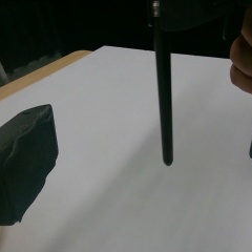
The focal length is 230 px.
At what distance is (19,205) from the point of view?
0.07m

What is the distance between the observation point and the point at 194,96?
14.42 inches

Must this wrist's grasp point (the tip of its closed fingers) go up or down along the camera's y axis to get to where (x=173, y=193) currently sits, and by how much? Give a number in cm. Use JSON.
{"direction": "down", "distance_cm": 6.4}

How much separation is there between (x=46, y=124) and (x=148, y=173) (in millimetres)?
173

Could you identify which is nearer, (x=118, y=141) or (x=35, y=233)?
(x=35, y=233)

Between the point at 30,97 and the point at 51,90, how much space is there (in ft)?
0.12

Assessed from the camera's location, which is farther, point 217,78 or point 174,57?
point 174,57

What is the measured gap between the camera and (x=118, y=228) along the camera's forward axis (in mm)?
198

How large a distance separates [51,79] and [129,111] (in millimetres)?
214

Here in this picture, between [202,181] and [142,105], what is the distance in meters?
0.16

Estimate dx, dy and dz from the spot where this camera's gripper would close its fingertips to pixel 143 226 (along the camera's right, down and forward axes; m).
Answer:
(0.000, 0.085, 0.086)

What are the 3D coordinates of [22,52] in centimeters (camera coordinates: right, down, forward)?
(-99.4, -71.4, 224.2)

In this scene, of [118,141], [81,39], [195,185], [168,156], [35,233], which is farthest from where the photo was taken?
[81,39]

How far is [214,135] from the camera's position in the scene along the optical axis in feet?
0.93

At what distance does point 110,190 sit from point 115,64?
341 millimetres

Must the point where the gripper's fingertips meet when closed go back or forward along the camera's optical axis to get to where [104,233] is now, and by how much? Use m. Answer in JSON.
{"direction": "forward", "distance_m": 0.085}

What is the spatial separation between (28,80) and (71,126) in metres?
0.26

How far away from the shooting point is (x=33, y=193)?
0.08 metres

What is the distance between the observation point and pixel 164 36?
102 mm

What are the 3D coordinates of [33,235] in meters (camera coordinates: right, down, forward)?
(-0.081, 0.095, 0.201)

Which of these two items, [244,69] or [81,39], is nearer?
[244,69]

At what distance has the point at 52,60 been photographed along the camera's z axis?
247.7 centimetres

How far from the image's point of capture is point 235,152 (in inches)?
10.07

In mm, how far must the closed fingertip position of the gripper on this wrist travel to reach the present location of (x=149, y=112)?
230

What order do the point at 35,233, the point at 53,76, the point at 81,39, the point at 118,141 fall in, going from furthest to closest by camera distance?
1. the point at 81,39
2. the point at 53,76
3. the point at 118,141
4. the point at 35,233

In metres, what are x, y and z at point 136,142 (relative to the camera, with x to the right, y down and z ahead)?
(0.014, 0.021, 0.288)

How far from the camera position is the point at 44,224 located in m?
0.21
